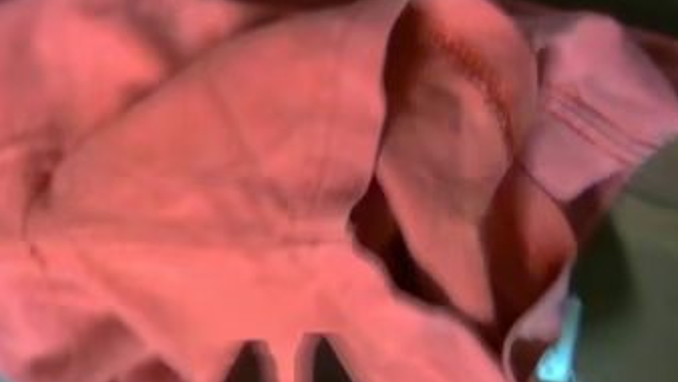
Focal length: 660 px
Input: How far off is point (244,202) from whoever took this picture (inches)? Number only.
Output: 8.3
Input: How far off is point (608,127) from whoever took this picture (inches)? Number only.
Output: 7.9
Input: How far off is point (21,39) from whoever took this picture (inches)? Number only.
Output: 9.0
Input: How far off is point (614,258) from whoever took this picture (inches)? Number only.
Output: 9.0
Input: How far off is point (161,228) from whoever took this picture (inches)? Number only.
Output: 8.6
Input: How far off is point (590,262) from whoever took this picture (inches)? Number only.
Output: 9.0
